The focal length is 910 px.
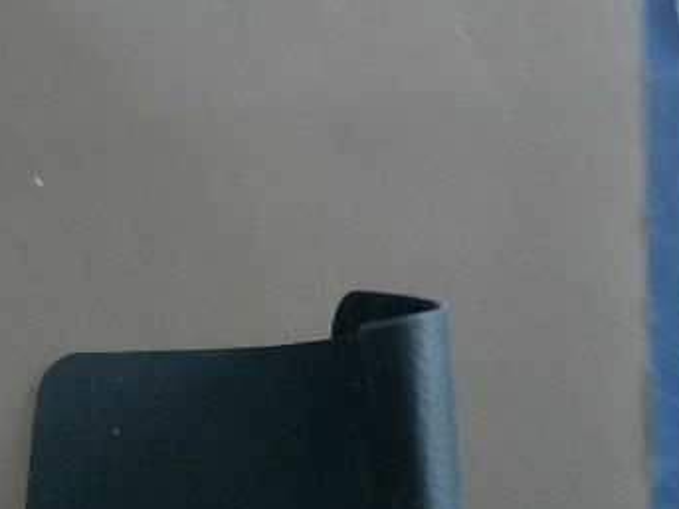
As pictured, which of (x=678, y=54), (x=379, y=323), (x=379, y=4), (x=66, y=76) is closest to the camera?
(x=379, y=323)

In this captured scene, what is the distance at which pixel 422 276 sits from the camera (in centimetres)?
20.7

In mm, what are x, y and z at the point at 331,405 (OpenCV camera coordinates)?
(-2, 32, 192)

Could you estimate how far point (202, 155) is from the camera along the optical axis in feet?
0.76

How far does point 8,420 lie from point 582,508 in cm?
14.3

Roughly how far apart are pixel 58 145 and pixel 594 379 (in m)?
0.15

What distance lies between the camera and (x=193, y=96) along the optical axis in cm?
23.6

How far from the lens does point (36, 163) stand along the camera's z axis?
0.815 feet

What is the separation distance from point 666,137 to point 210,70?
0.371 ft

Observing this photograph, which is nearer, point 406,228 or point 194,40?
point 406,228

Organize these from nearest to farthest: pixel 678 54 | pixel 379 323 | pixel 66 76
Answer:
pixel 379 323 → pixel 678 54 → pixel 66 76

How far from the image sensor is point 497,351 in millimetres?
198

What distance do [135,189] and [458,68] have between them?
87 mm

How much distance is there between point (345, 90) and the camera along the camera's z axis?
224mm

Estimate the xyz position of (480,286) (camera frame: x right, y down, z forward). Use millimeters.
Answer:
(31, 7, 203)

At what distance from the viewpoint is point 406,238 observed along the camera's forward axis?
21.1 cm

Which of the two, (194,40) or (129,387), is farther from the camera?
(194,40)

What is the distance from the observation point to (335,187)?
0.718ft

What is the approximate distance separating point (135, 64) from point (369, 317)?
0.10 m

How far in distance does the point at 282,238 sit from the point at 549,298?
0.07 meters

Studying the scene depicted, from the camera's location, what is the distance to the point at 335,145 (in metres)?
0.22

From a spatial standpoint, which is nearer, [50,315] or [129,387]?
[129,387]

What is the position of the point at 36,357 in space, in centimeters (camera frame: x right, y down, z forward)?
(-7.7, 2.6, 23.5)
